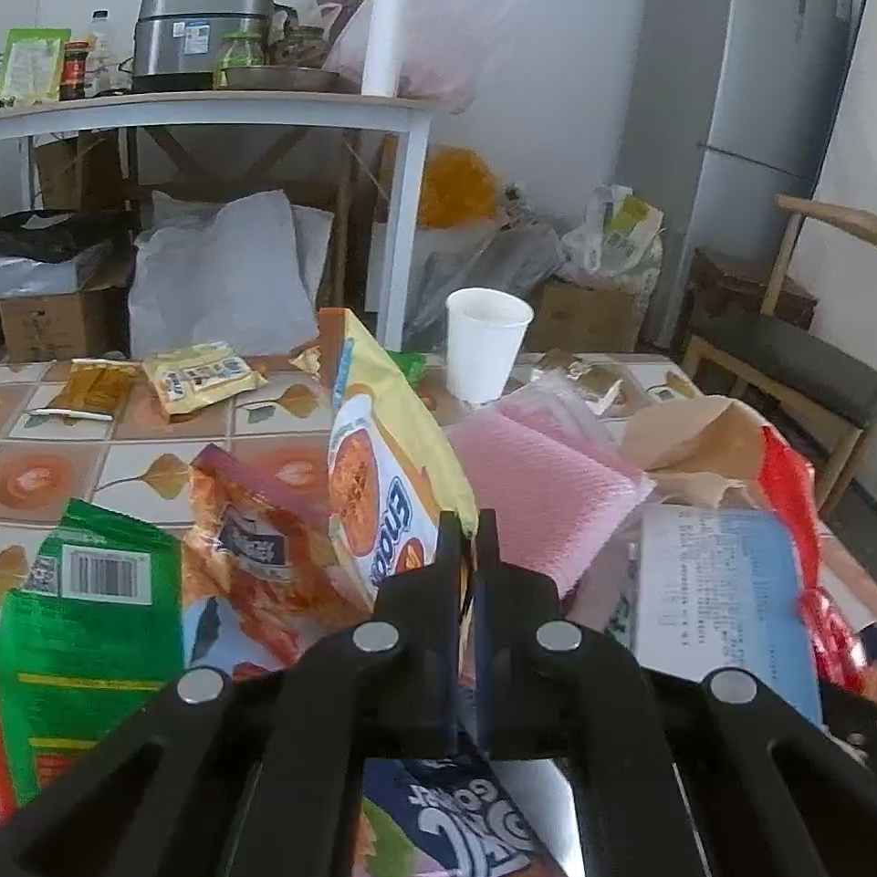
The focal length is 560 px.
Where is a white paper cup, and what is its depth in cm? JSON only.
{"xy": [488, 322], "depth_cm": 45.3}
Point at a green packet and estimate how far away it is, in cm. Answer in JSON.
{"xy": [88, 636], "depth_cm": 17.2}
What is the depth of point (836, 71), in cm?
140.8
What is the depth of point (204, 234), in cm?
124.5
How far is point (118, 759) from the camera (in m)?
0.048
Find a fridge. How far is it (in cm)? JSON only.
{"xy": [746, 9], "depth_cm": 130.7}
